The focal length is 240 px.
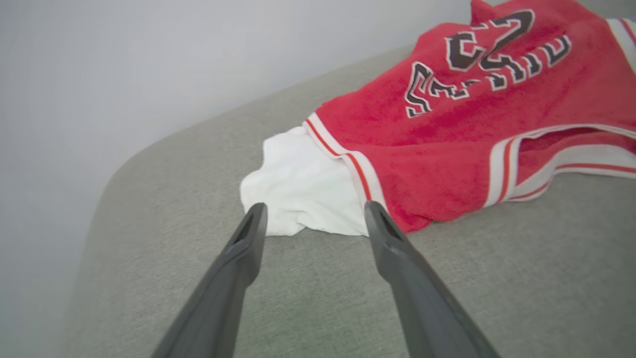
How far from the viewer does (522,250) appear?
0.523 ft

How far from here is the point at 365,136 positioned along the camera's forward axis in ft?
0.781

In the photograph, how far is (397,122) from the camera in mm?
239

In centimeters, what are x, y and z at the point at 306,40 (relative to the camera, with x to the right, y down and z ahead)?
(-1.7, -25.2, 46.0)

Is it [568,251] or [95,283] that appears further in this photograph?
[95,283]

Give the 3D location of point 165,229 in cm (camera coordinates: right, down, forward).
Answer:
(-15.7, 5.9, 25.2)

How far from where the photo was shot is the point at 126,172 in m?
0.349

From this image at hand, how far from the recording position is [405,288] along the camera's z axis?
0.228 ft

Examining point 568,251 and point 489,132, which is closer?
point 568,251

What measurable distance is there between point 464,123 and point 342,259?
0.539 feet

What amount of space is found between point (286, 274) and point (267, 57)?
1.355ft

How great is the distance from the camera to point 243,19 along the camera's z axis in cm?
40.7

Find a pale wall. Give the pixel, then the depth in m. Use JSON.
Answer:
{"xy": [149, 74], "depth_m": 0.432}

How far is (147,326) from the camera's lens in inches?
7.64

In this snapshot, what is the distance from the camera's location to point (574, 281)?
145 millimetres

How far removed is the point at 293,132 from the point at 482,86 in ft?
0.609

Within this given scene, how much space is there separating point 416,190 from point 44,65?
581 millimetres

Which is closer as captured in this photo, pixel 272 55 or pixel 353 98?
pixel 353 98
